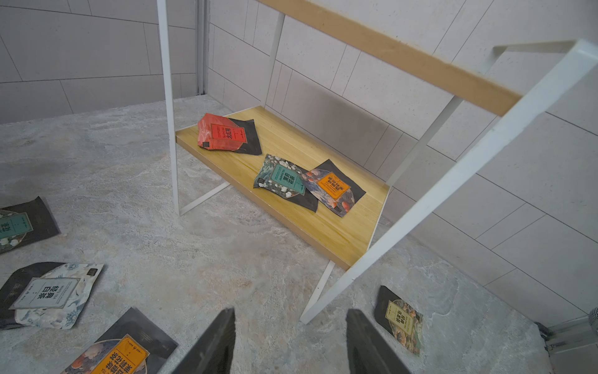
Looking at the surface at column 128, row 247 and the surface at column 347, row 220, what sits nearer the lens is the surface at column 347, row 220.
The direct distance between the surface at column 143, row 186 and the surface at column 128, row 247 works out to thirteen centimetres.
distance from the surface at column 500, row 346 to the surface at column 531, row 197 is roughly twenty-eight centimetres
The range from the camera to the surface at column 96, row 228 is thirty-four centimetres.
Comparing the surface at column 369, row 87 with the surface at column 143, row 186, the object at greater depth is the surface at column 369, row 87.
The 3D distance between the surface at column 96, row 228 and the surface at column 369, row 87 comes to sixty-one centimetres.
